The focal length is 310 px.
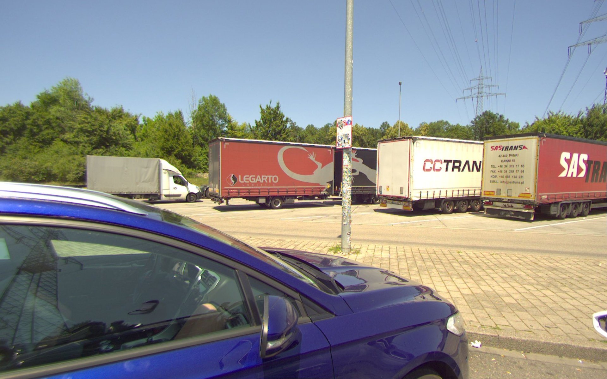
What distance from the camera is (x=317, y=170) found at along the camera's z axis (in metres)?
20.6

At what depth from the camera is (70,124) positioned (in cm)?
3654

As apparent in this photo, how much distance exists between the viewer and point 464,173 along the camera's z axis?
59.3 ft

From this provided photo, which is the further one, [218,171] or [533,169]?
[218,171]

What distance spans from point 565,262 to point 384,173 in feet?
38.5

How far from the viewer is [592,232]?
1133 cm

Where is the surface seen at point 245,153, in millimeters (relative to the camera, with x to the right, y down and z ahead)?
(-3495, -2098, 18001)

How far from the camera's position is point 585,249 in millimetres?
7862

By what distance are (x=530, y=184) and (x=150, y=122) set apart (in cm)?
4295

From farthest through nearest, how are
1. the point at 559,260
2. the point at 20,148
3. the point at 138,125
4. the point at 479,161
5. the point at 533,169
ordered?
the point at 138,125 > the point at 20,148 > the point at 479,161 > the point at 533,169 > the point at 559,260

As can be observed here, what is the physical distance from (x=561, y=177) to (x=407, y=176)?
7.66 metres

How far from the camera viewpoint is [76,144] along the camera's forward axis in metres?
36.3

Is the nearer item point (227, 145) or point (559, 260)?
point (559, 260)

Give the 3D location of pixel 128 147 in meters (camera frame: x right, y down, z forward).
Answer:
(-21.63, -5.22, 37.90)

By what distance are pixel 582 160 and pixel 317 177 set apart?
14651 millimetres

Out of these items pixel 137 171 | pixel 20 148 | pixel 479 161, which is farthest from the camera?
pixel 20 148

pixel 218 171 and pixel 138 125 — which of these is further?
pixel 138 125

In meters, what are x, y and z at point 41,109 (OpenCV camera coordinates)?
(-36.45, -10.95, 42.98)

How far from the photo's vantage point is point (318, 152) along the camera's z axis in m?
20.5

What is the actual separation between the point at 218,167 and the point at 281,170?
389 cm

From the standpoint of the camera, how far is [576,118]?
36.7 meters

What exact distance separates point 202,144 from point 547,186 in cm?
3676

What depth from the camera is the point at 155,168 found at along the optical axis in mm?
22045
